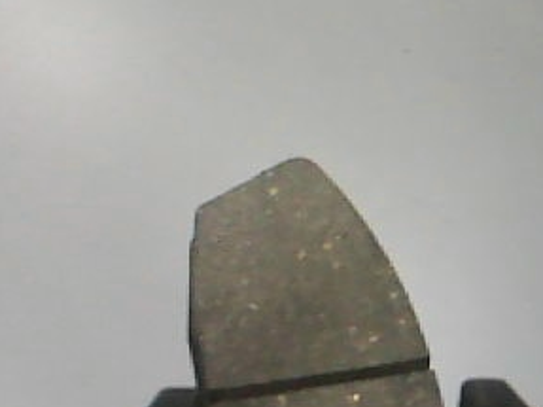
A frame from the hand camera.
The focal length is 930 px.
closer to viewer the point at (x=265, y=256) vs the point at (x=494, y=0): the point at (x=265, y=256)
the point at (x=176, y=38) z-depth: 1.46 meters
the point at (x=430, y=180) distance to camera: 1.34 meters
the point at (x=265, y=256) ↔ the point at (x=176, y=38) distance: 1.34 meters
